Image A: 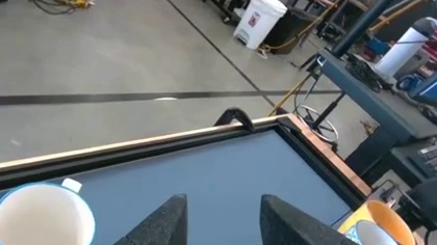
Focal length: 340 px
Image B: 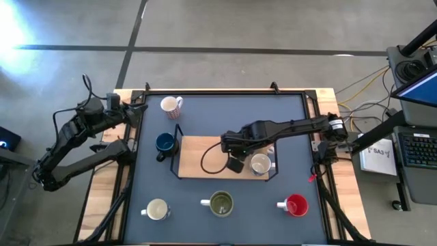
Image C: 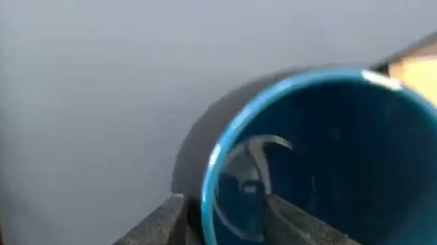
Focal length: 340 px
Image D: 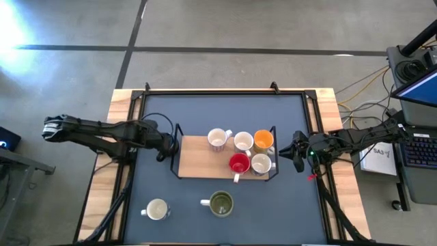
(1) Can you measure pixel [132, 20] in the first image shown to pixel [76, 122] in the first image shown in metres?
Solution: 1.48 m
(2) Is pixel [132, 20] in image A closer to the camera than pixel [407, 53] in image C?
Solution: no
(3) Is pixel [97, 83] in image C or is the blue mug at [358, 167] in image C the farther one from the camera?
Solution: pixel [97, 83] in image C
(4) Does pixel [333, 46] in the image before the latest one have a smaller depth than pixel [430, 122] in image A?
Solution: yes
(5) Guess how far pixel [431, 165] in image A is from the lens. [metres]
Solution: 1.02 m
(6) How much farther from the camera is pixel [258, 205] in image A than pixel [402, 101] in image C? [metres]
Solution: 0.49 m
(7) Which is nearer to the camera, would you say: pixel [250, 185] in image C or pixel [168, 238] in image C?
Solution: pixel [168, 238] in image C
